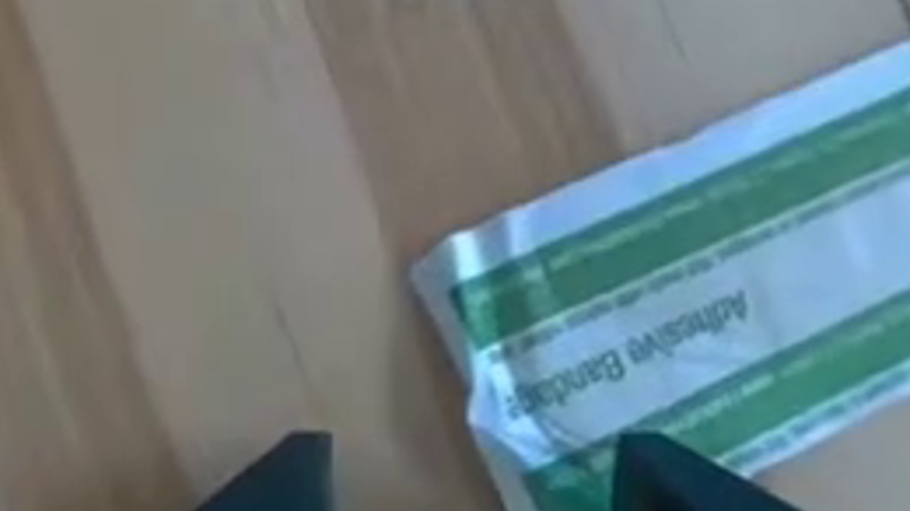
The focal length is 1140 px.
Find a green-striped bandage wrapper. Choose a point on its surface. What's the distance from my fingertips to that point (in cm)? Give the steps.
Where the fingertips would meet: at (490, 472), depth ~ 10.9 cm
Green-striped bandage wrapper: at (820, 264), depth ~ 11.6 cm
Ahead = object depth - fingertip depth = 11.6 - 10.9 = 0.7 cm
Right of the fingertips ~ 3.5 cm
Down from the fingertips ~ -2.0 cm
Straight-line distance = sqrt(ahead**2 + right**2 + down**2) = sqrt(0.7**2 + 3.5**2 + (-2.0)**2) = 4.1 cm
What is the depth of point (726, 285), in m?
0.114
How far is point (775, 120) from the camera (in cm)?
11.9
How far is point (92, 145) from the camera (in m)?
0.110
